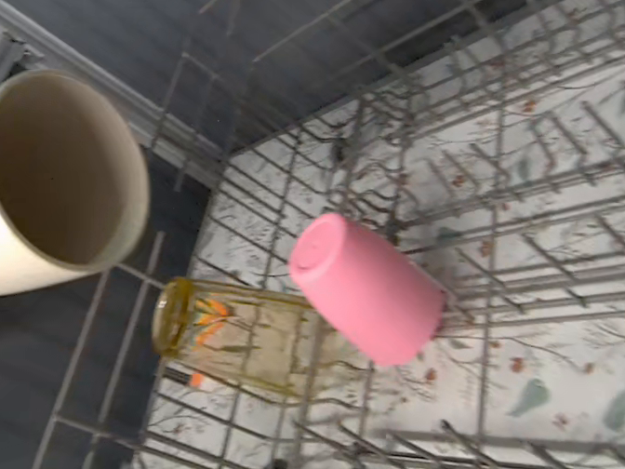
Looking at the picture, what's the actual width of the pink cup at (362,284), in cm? 7.2
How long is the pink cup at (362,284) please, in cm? 11.8
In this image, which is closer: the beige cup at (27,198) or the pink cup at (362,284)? beige cup
